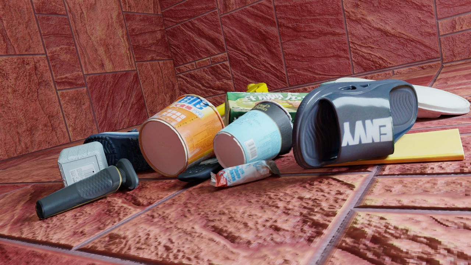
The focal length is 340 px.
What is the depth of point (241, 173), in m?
0.498
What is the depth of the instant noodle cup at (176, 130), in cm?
66.7
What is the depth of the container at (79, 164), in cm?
70.2
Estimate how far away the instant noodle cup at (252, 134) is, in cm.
59.0
